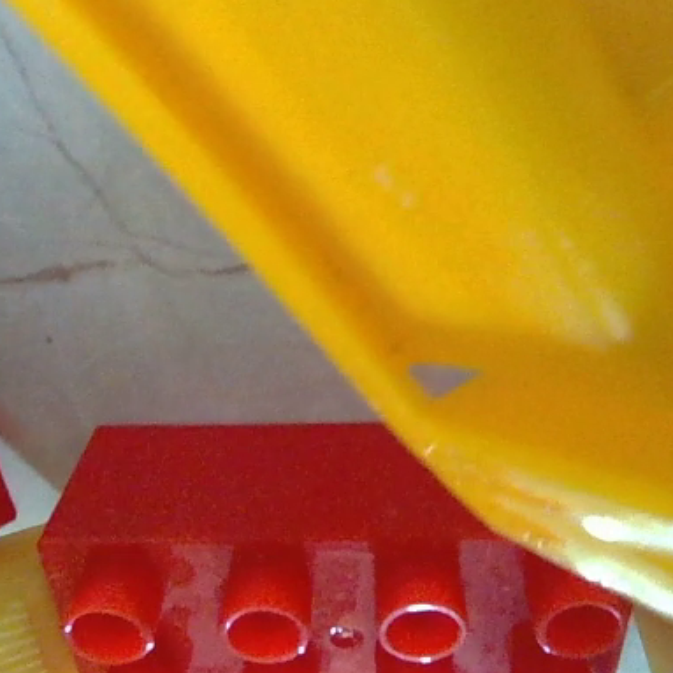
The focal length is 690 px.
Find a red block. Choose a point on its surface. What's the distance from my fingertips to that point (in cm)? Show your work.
Where the fingertips would meet: at (370, 551), depth ≈ 9.3 cm
Red block: at (318, 577), depth ≈ 7.4 cm
Forward = object depth − fingertip depth = 7.4 − 9.3 = -1.9 cm
Right of the fingertips ≈ -0.6 cm
Down from the fingertips ≈ -0.4 cm
Straight-line distance = √(forward² + right² + down²) = √((-1.9)² + (-0.6)² + (-0.4)²) = 2.0 cm
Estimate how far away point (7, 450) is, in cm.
8.9
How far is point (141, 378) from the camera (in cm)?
8.4
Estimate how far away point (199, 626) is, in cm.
7.7
